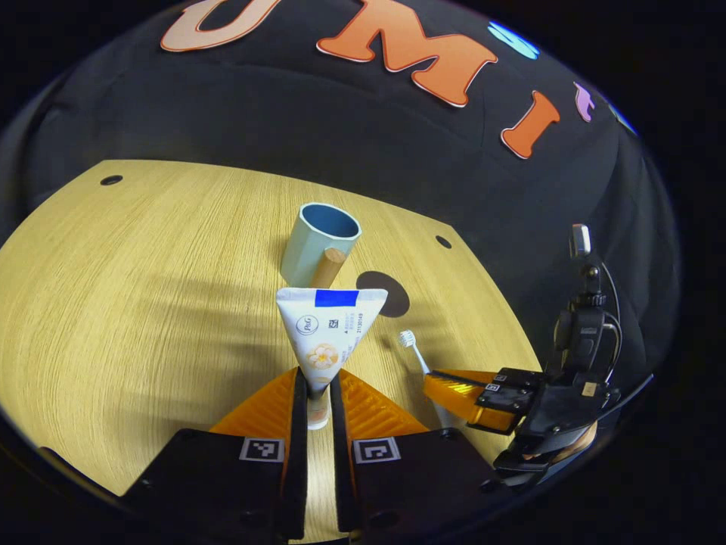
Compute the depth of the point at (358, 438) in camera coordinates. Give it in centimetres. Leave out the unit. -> 7.8
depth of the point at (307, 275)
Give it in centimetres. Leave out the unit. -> 30.1
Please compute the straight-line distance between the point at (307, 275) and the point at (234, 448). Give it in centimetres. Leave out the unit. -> 25.7
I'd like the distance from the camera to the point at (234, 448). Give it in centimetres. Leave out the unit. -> 5.4
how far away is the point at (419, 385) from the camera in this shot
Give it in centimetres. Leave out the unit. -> 29.1
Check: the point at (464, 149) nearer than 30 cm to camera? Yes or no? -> no
